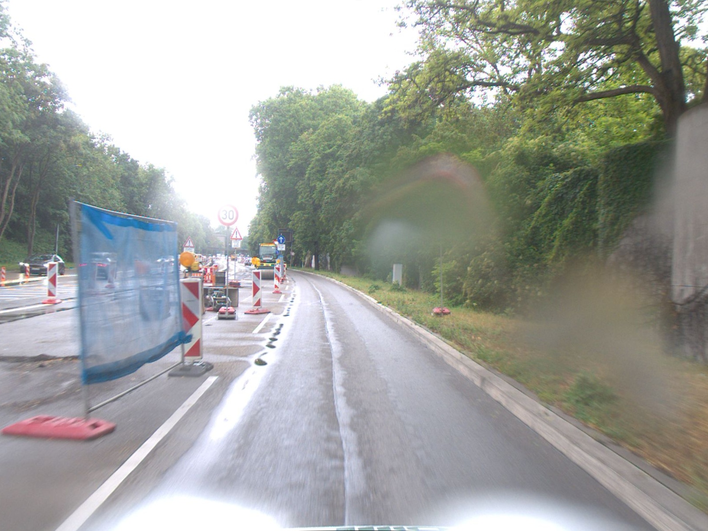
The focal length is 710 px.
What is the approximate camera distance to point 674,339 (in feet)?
41.9

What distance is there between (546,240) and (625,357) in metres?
11.2

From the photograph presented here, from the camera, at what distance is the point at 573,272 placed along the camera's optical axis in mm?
20565

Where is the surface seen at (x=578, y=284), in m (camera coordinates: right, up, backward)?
(6.44, -0.53, -20.48)

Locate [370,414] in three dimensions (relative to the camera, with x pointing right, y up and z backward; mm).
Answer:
(166, -1464, -7365)

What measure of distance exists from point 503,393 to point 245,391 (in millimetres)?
3720

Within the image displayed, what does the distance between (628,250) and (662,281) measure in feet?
4.13

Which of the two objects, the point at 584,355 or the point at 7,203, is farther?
the point at 7,203

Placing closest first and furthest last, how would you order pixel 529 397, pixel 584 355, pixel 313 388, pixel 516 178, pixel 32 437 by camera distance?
pixel 32 437 < pixel 529 397 < pixel 313 388 < pixel 584 355 < pixel 516 178

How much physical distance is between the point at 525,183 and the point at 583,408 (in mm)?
17062

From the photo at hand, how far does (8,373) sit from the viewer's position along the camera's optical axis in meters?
9.52

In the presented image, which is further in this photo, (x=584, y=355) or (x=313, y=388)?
(x=584, y=355)

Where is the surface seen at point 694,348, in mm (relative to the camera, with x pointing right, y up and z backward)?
(5890, -1359, -12370)

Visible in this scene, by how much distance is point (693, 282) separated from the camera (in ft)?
40.9

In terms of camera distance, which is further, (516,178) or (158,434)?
(516,178)

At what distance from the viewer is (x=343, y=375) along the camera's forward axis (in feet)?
32.0

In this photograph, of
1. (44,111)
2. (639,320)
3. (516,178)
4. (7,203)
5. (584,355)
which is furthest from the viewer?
(7,203)

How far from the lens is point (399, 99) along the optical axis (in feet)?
68.9

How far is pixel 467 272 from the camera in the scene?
941 inches

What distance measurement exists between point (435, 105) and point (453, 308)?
241 inches

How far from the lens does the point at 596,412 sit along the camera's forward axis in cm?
681

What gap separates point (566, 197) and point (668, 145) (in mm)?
5752

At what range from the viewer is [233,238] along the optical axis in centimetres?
4291
